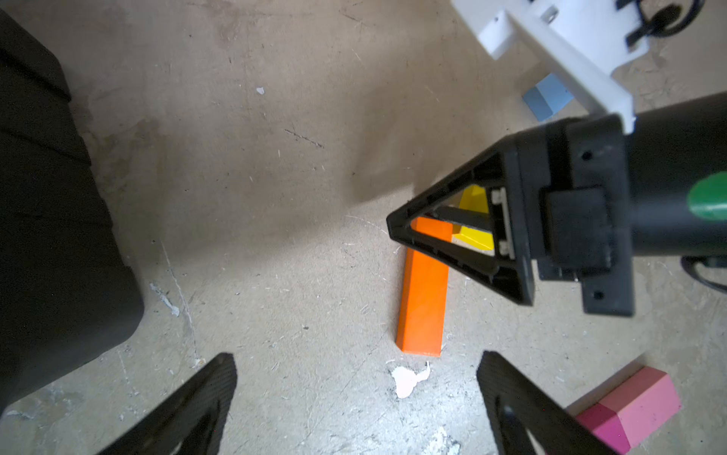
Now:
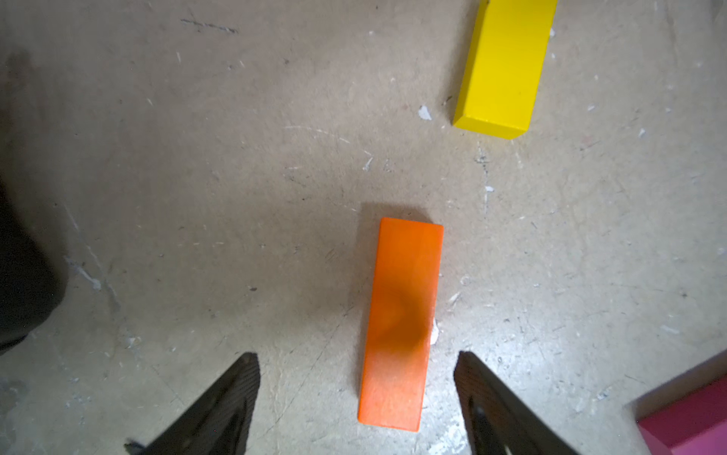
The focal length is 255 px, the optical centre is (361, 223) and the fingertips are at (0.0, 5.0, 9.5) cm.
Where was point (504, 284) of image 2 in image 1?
[471, 341]
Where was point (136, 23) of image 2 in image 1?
[252, 124]
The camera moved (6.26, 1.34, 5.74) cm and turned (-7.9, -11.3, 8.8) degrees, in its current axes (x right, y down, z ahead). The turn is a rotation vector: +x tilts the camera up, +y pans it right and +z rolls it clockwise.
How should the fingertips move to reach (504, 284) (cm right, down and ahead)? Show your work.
Match in image 1: (471, 341)
Lens distortion: small
With the camera's turn undone = (471, 341) rotated by (7.9, 11.3, -8.8) degrees = (545, 289)
Disparity in x = 545 - 504 = 41 px
Pixels from centre = 545 - 361 = 184 px
Depth = (focal length × move right - pixels from centre × move ahead) / disparity = (255 × 6.26 - 184 × 5.74) / 41 = (1596.3 - 1056.16) / 41 = 540.14 / 41 = 13.2 cm
Right of the camera ≈ 7.4 cm
Down from the camera ≈ 2.9 cm
From the fingertips = (right, down, depth) - fingertips = (7.4, 2.9, 13.2) - (0.0, 5.0, 9.5) = (7.4, -2.1, 3.7) cm
Between the fingers? no
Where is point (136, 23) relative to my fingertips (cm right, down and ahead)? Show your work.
Match in image 1: (252, 124)
Lens distortion: small
With the camera's turn undone = (252, 124) rotated by (7.9, 11.3, -8.8) degrees = (287, 104)
Disparity in x = 287 - 136 = 151 px
Pixels from centre = 287 - 361 = -74 px
Depth = (focal length × move right - pixels from centre × move ahead) / disparity = (255 × 6.26 - (-74) × 5.74) / 151 = (1596.3 - (-424.76)) / 151 = 2021.06 / 151 = 13.4 cm
Right of the camera ≈ -11.8 cm
Down from the camera ≈ -9.9 cm
From the fingertips = (right, down, depth) - fingertips = (-11.8, -9.9, 13.4) - (0.0, 5.0, 9.5) = (-11.8, -14.9, 3.9) cm
Between the fingers? no
